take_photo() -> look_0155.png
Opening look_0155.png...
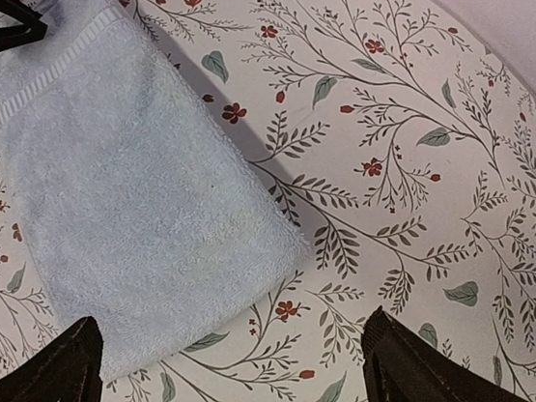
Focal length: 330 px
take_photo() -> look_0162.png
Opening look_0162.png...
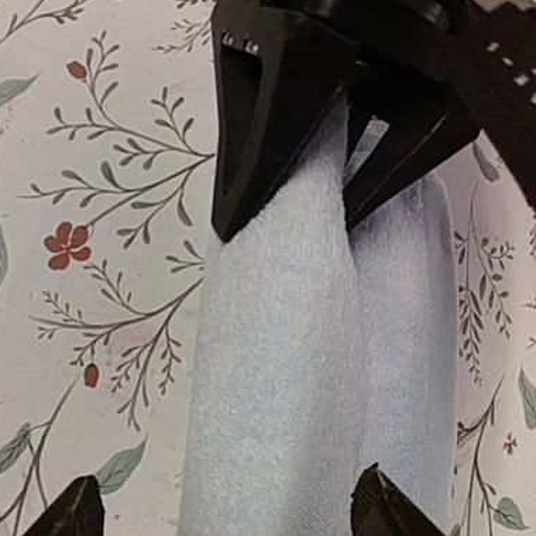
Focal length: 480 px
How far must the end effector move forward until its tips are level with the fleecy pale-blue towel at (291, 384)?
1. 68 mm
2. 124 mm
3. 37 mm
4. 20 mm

3

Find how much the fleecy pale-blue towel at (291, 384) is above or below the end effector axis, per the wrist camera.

Up: 1 mm

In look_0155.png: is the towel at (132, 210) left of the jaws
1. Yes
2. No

1

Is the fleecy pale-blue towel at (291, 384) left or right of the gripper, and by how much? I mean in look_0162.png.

Right: 18 mm

